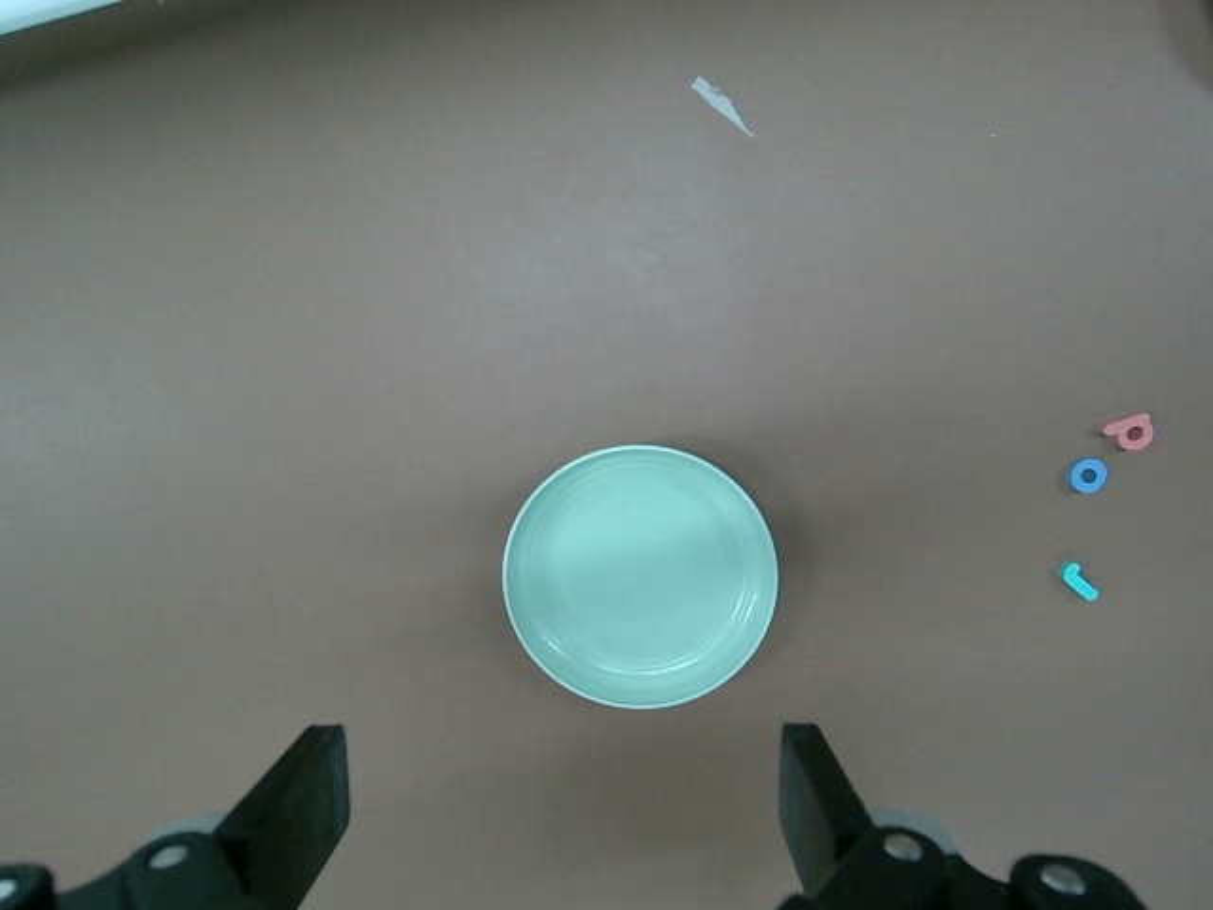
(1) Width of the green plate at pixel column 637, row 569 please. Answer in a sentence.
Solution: The width of the green plate at pixel column 637, row 569 is 197 millimetres.
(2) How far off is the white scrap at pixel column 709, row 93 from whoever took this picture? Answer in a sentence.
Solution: Seen from the camera, the white scrap at pixel column 709, row 93 lies at a depth of 497 millimetres.
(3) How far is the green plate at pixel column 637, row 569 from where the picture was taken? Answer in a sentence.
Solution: Measured from the camera, the green plate at pixel column 637, row 569 is 548 millimetres away.
